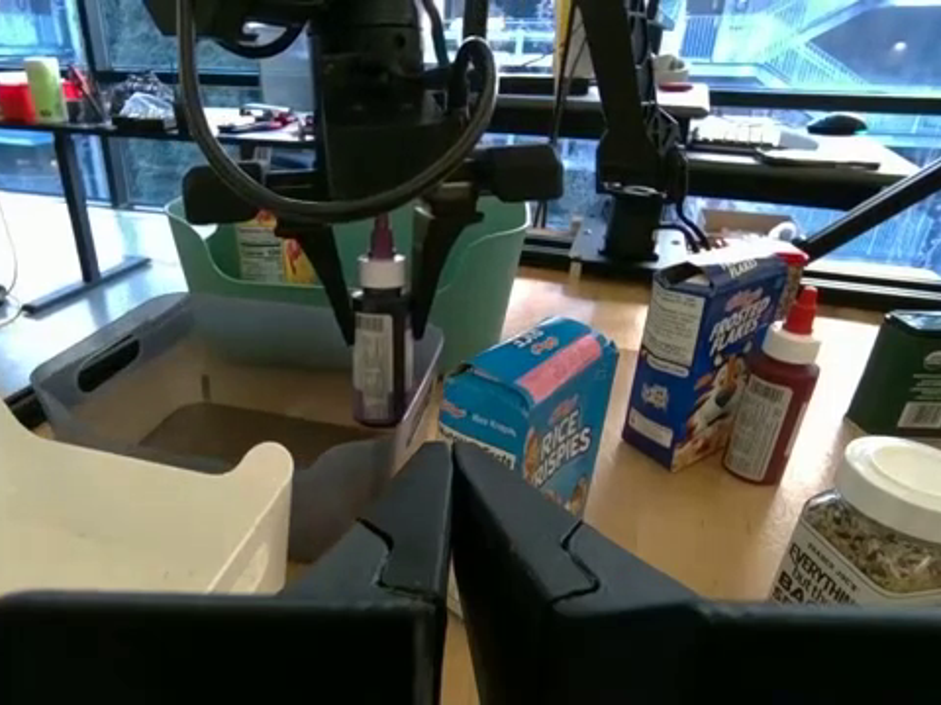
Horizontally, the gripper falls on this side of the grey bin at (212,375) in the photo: right
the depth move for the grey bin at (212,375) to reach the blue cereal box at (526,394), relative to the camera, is closer
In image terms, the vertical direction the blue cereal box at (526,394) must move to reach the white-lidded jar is down.
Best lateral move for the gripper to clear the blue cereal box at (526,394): left.
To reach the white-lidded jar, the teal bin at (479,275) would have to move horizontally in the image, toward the right.
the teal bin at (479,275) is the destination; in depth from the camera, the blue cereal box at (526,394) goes farther
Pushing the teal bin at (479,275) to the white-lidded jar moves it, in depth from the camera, closer
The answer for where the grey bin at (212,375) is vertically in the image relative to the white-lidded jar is up.
